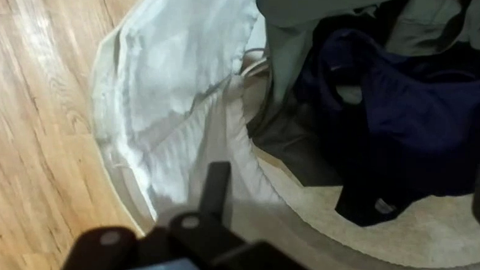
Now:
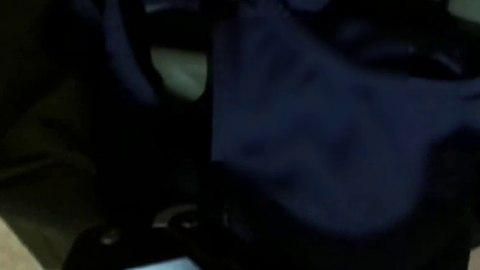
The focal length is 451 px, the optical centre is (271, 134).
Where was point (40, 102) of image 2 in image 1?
[295, 114]
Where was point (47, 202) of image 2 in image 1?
[302, 154]
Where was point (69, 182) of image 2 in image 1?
[309, 146]
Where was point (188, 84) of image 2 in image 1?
[354, 98]
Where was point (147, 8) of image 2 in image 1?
[331, 68]
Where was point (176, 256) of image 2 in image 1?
on the gripper
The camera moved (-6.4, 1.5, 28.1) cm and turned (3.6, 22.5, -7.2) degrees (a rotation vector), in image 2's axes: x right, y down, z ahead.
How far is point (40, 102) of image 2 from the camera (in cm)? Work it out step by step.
Match in image 1: (295, 114)
Lens distortion: small
Corrected for the turn = (295, 114) rotated by (-3.6, -22.5, 7.2) degrees = (113, 134)
Shift in x = 113 − 40 = 73 px
Pixels from centre = 113 − 271 = -158 px
Depth = (focal length × move right − pixels from centre × move ahead) / shift = (451 × (-6.4) − (-158) × 28.1) / 73 = (-2886.4 − (-4439.8)) / 73 = 1553.4 / 73 = 21.3 cm
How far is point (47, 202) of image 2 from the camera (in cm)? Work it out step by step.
Match in image 1: (302, 154)
Lens distortion: small
Corrected for the turn = (302, 154) rotated by (-3.6, -22.5, 7.2) degrees = (115, 177)
Shift in x = 115 − 47 = 68 px
Pixels from centre = 115 − 271 = -156 px
Depth = (focal length × move right − pixels from centre × move ahead) / shift = (451 × (-6.4) − (-156) × 28.1) / 68 = (-2886.4 − (-4383.6)) / 68 = 1497.2 / 68 = 22.0 cm
